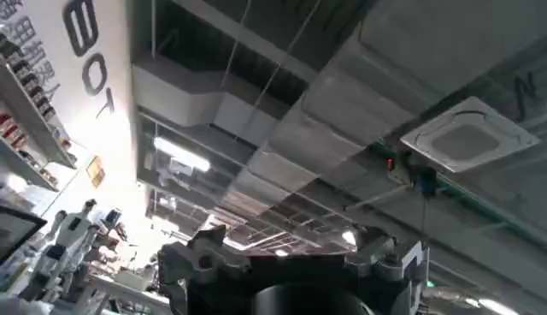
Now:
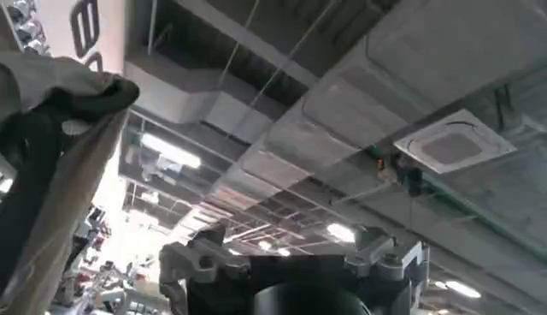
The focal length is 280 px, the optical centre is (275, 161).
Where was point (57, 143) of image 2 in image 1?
moved
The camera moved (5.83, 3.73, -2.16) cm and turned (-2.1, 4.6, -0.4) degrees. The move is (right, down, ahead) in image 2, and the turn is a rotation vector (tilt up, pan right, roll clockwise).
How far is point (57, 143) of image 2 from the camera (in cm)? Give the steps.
Same point in image 1: it moved, so can't triangulate
Estimated depth ≈ 33.1 cm
